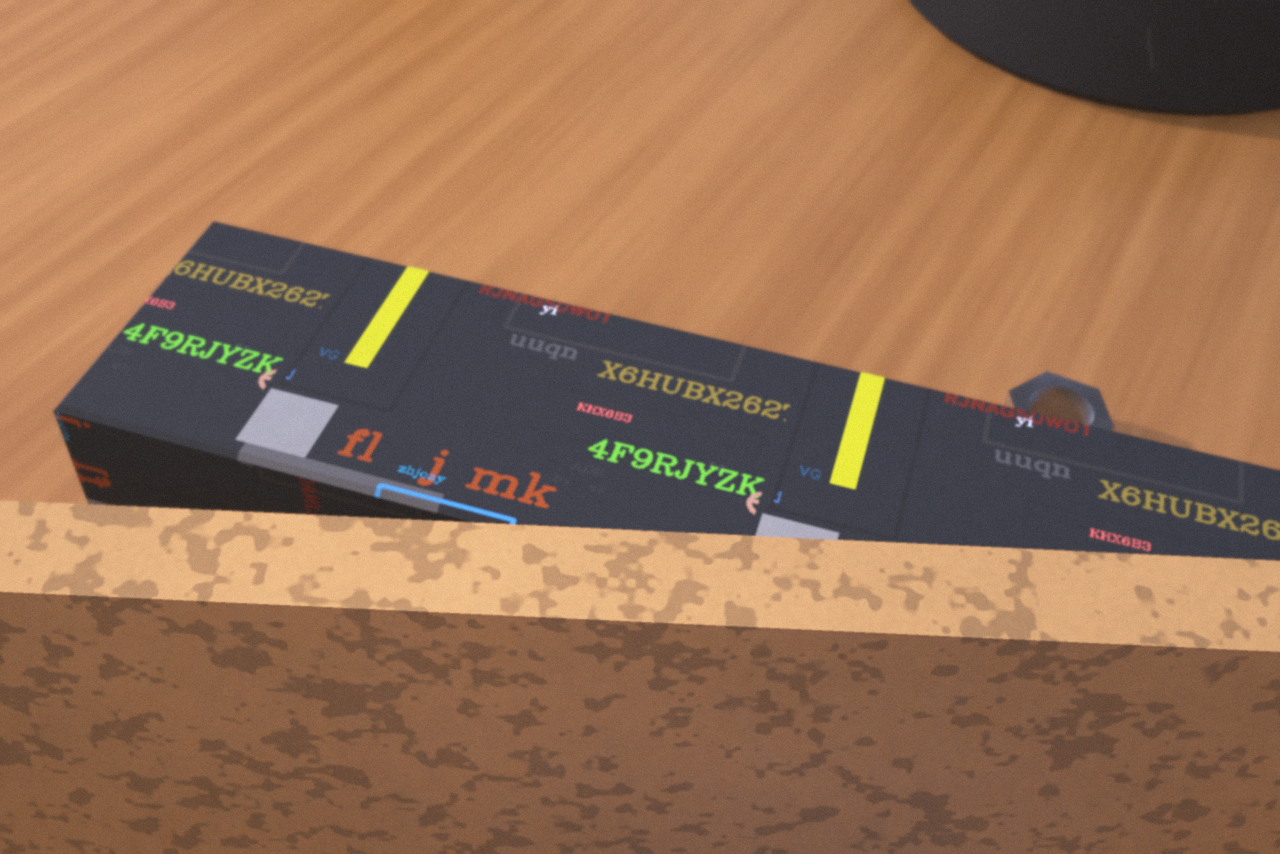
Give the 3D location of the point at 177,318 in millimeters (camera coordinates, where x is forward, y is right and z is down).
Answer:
(203, -67, -16)

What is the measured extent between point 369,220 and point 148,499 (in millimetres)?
97

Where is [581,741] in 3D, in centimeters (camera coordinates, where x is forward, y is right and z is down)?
(13.8, -0.6, 3.1)

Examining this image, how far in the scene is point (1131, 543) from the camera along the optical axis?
181 millimetres

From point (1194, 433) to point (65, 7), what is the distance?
26.7 centimetres

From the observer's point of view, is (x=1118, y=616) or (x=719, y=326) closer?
(x=1118, y=616)

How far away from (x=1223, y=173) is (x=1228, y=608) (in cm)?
20.3

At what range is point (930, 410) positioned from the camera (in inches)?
7.72

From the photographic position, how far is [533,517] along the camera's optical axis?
0.590ft

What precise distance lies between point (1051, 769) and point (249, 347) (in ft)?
0.401

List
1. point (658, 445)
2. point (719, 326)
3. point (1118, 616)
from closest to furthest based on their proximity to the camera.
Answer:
point (1118, 616) → point (658, 445) → point (719, 326)

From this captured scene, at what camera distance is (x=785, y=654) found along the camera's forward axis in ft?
0.414

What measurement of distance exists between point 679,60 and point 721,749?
220mm

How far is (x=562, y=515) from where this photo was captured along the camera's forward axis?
0.592 ft

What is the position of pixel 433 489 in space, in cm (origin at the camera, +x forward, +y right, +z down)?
(18.3, -2.7, 0.8)

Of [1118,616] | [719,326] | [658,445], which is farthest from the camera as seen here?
[719,326]

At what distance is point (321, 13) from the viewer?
333 mm

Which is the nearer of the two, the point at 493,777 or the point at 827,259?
the point at 493,777

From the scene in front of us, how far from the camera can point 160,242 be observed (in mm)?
273

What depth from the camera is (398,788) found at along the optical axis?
146 mm

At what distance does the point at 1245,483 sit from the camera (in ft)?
0.619

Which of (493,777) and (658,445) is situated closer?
(493,777)

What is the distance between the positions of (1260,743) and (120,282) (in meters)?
0.212
